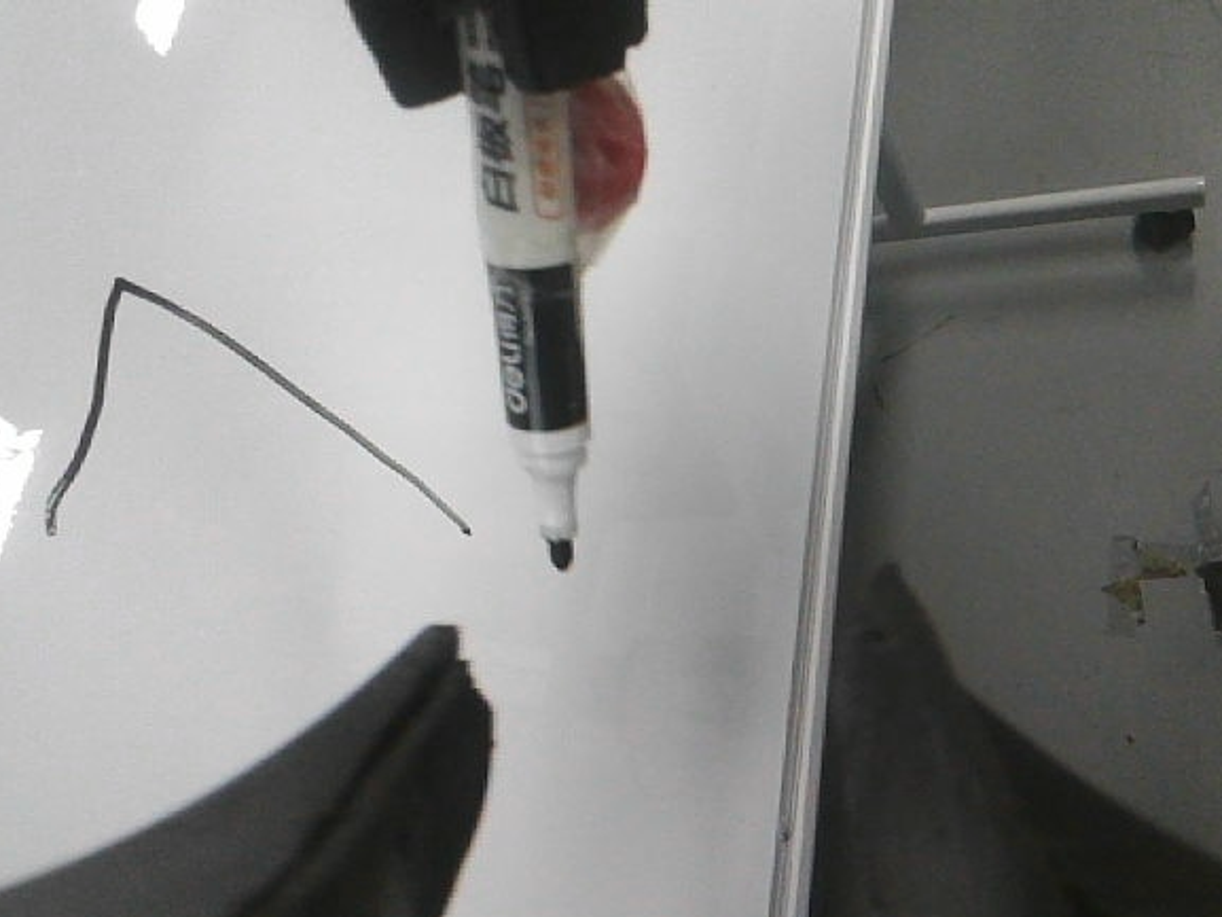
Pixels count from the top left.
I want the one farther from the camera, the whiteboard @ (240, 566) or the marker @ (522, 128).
The whiteboard, by depth.
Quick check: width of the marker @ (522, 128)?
About 1.4 cm, judging by the image.
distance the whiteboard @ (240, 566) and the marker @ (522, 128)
It comes to 21.9 cm.
